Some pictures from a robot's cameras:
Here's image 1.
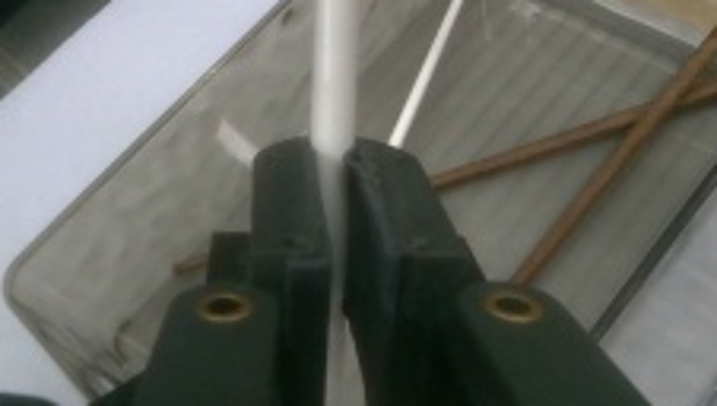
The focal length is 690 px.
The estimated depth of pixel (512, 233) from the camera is 27.9 cm.
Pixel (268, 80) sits 27.6 cm from the camera.
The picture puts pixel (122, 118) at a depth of 34.1 cm.
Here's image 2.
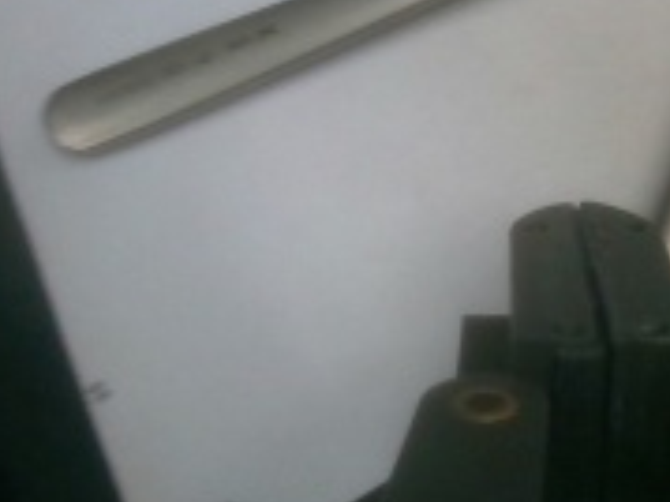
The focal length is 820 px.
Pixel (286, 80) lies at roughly 13.4 cm from the camera.
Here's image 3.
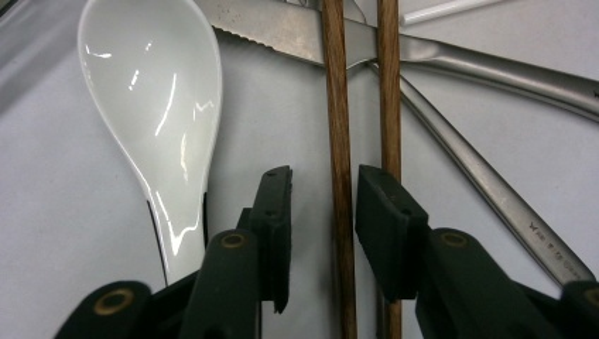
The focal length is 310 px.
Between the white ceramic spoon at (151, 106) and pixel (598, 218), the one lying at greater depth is pixel (598, 218).
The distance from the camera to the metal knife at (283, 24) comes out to 11.0 cm.
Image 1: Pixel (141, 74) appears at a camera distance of 35.2 cm.
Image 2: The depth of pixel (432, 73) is 13.0 cm.
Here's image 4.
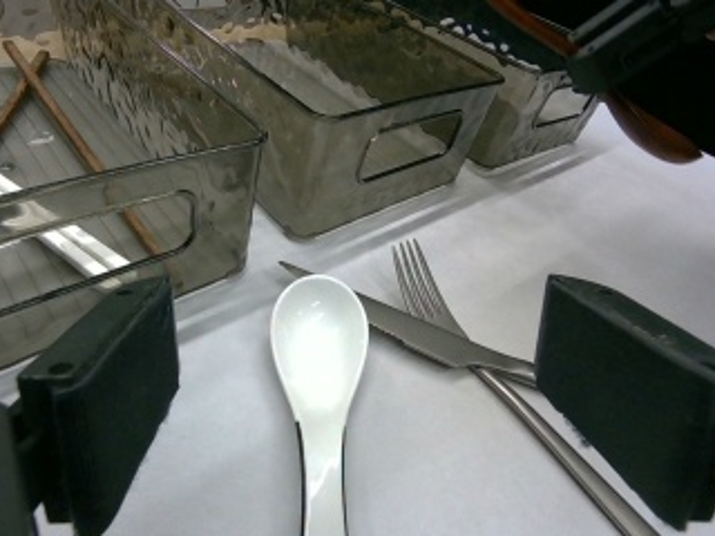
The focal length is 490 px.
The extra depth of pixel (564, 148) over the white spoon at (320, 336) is 22.7 cm.
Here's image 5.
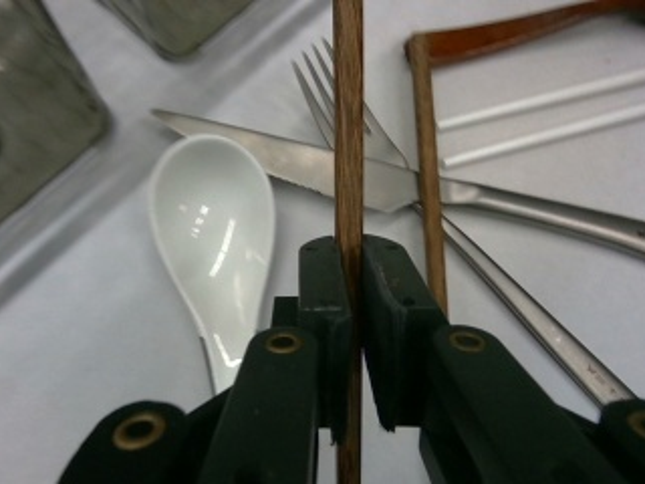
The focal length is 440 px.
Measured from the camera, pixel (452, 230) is 16.9 cm away.
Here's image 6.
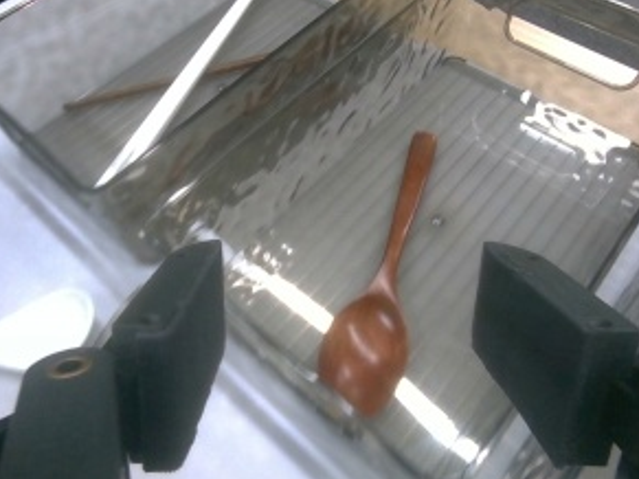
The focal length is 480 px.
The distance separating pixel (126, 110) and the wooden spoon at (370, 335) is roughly 23.7 cm.
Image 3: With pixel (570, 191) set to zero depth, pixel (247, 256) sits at -6.1 cm.
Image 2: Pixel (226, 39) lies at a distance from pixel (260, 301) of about 4.4 cm.
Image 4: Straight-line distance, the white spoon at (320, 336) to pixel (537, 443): 10.2 cm.
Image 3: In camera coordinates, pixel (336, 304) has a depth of 11.2 cm.
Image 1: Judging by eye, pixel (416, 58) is 32.4 cm from the camera.
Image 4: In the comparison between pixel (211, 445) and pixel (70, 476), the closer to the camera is pixel (70, 476).
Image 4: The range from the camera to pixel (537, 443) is 21.1 cm.
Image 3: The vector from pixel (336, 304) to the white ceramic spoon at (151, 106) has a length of 9.5 cm.
